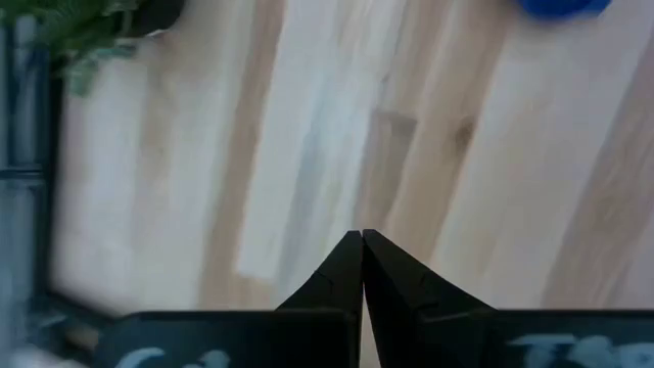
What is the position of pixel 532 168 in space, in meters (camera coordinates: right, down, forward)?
(0.156, -0.015, 0.253)

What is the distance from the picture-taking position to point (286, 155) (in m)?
0.300

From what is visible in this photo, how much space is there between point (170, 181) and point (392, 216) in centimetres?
22.4

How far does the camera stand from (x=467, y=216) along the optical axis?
270 mm

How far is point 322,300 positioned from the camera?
0.062 metres

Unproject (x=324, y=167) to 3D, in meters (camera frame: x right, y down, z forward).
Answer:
(-0.005, -0.018, 0.293)

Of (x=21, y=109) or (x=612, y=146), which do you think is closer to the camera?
(x=612, y=146)

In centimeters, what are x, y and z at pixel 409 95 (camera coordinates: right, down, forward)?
(6.4, -7.4, 26.7)

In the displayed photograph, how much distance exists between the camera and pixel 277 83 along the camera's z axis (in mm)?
292

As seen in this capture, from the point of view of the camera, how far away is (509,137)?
9.99 inches

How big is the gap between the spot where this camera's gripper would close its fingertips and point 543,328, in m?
0.076

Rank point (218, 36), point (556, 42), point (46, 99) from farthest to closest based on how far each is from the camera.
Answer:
point (46, 99), point (218, 36), point (556, 42)

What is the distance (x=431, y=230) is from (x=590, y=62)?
16.6 centimetres

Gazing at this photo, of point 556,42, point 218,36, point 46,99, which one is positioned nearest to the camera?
point 556,42

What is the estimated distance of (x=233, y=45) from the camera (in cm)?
29.6

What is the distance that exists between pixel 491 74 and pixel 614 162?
0.109 m

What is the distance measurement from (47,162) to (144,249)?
140 mm

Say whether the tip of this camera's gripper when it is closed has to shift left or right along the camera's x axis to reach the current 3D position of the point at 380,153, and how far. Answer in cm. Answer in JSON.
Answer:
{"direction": "right", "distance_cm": 3.2}

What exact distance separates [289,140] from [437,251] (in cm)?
16.1

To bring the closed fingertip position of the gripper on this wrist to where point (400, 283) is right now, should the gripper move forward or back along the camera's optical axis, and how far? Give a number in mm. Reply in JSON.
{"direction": "back", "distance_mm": 40}

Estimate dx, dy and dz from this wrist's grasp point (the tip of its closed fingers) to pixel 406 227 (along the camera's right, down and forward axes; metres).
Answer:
(0.055, 0.015, 0.174)

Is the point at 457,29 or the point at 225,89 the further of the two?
the point at 225,89

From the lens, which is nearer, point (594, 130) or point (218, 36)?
point (594, 130)

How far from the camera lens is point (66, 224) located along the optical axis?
37.7 centimetres

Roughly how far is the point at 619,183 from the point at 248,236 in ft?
1.007

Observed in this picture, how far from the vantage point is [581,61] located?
0.770ft

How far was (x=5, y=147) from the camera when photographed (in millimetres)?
353
